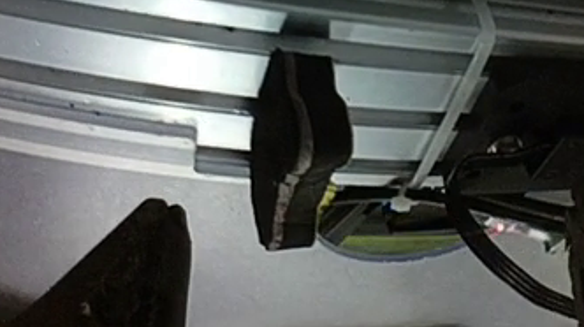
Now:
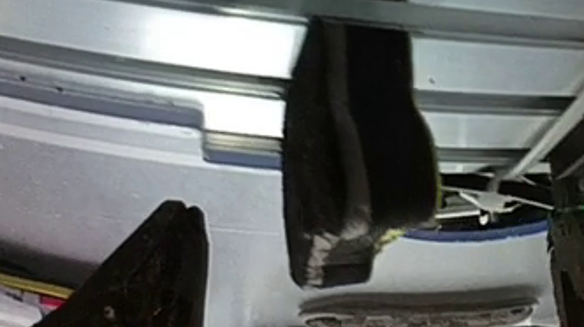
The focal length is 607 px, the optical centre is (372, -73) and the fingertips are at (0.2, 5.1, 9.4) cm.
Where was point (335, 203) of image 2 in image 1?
[292, 143]
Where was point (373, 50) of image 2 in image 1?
[310, 66]
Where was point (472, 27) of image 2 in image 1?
[370, 56]
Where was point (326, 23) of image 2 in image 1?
[282, 50]
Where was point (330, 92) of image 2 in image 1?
[287, 83]
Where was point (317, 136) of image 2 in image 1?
[280, 113]
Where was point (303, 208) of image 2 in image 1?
[275, 156]
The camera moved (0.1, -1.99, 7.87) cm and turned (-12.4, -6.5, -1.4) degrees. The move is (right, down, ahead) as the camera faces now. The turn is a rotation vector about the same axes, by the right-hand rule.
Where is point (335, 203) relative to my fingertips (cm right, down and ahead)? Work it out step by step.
In image 1: (292, 143)
Lens distortion: large, but it has little effect on this depth
Without the rotation = (292, 143) rotated by (12.4, 6.5, 1.4) degrees = (360, 1)
Parallax in y = 1 - 203 = -202 px
Pixels from centre = 1 - (-73) = 74 px
Depth = (focal length * move down - pixels from centre * move ahead) / parallax = (607 * (-1.99) - 74 * 7.87) / (-202) = (-1207.93 - 582.38) / (-202) = -1790.31 / (-202) = 8.9 cm
Right of the camera: about -0.6 cm
Down from the camera: about 4.3 cm
Offset = (right, down, depth) - fingertips = (-0.6, 4.3, 8.9) - (0.2, 5.1, 9.4) = (-0.8, -0.8, -0.5) cm
Would the fingertips close on that exact spot? yes
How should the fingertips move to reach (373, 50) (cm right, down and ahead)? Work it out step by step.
In image 1: (310, 66)
Lens distortion: small
Without the rotation = (310, 66) rotated by (12.4, 6.5, 1.4) degrees = (378, -69)
Parallax in y = -69 - 50 = -119 px
Pixels from centre = -69 - (-73) = 4 px
Depth = (focal length * move down - pixels from centre * move ahead) / parallax = (607 * (-1.99) - 4 * 7.87) / (-119) = (-1207.93 - 31.48) / (-119) = -1239.41 / (-119) = 10.4 cm
Right of the camera = (x - centre x) * depth / focal length = (373 - 372) * 10.4 / 607 = 0.0 cm
Down from the camera = (y - centre y) * depth / focal length = (50 - (-73)) * 10.4 / 607 = 2.1 cm
Offset = (right, down, depth) - fingertips = (0.0, 2.1, 10.4) - (0.2, 5.1, 9.4) = (-0.2, -3.0, 1.0) cm
Would the fingertips close on that exact spot? no
